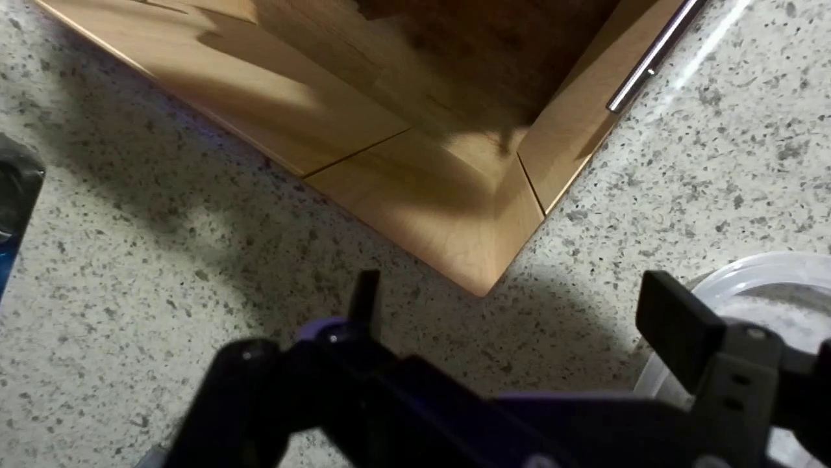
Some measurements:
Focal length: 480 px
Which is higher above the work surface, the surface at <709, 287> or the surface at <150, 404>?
surface at <709, 287>
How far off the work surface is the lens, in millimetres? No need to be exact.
317
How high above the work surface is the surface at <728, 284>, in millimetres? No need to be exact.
39
